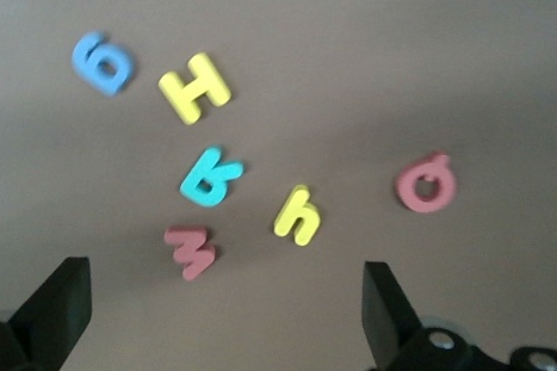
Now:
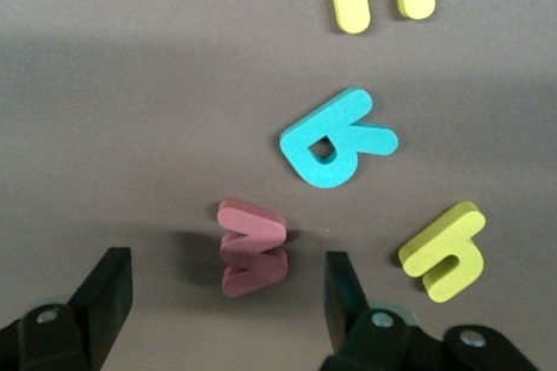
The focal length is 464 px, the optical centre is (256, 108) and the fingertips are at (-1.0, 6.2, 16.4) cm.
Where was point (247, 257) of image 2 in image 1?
[190, 255]
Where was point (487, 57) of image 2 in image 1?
[272, 108]
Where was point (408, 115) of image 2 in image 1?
[243, 151]
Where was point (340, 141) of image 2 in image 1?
[211, 178]
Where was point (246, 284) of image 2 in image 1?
[195, 271]
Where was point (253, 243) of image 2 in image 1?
[190, 247]
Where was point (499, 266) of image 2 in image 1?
[331, 212]
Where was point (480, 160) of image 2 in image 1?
[293, 161]
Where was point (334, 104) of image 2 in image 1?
[199, 160]
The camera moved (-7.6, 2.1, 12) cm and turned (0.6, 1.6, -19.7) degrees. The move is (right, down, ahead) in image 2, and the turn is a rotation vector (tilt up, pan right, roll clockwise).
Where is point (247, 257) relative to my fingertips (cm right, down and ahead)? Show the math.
Same point in image 1: (190, 255)
Lens distortion: small
With the camera's turn undone = (190, 255) rotated by (-0.6, -1.6, 19.7) degrees = (130, 228)
Parallax in x = 130 - 247 = -117 px
Pixels from centre = 130 - 256 = -126 px
Depth = (focal length * move right - pixels from centre * move ahead) / parallax = (464 * (-7.6) - (-126) * 12) / (-117) = (-3526.4 - (-1512)) / (-117) = -2014.4 / (-117) = 17.2 cm
Right of the camera = (x - centre x) * depth / focal length = (247 - 256) * 17.2 / 464 = -0.3 cm
Down from the camera = (y - centre y) * depth / focal length = (257 - 108) * 17.2 / 464 = 5.5 cm
From the fingertips = (right, down, depth) - fingertips = (-0.3, 5.5, 17.2) - (-1.0, 6.2, 16.4) = (0.7, -0.7, 0.8) cm
Between the fingers? maybe
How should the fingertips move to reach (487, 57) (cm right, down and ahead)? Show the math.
Same point in image 1: (272, 108)
Lens distortion: small
With the camera's turn undone = (272, 108) rotated by (-0.6, -1.6, 19.7) degrees = (258, 116)
Parallax in x = 258 - 487 = -229 px
Pixels from centre = 258 - 256 = 2 px
Depth = (focal length * move right - pixels from centre * move ahead) / parallax = (464 * (-7.6) - 2 * 12) / (-229) = (-3526.4 - 24) / (-229) = -3550.4 / (-229) = 15.5 cm
Right of the camera = (x - centre x) * depth / focal length = (487 - 256) * 15.5 / 464 = 7.7 cm
Down from the camera = (y - centre y) * depth / focal length = (57 - 108) * 15.5 / 464 = -1.7 cm
From the fingertips = (right, down, depth) - fingertips = (7.7, -1.7, 15.5) - (-1.0, 6.2, 16.4) = (8.7, -7.9, -0.9) cm
Between the fingers? no
